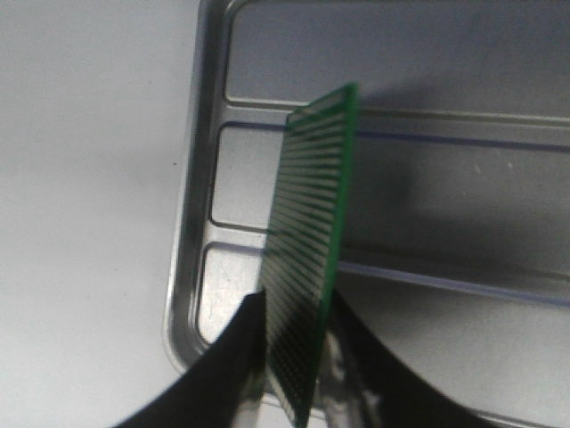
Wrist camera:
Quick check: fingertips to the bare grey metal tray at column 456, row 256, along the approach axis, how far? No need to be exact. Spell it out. Three centimetres
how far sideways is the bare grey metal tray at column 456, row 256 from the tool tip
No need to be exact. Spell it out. Five centimetres to the right
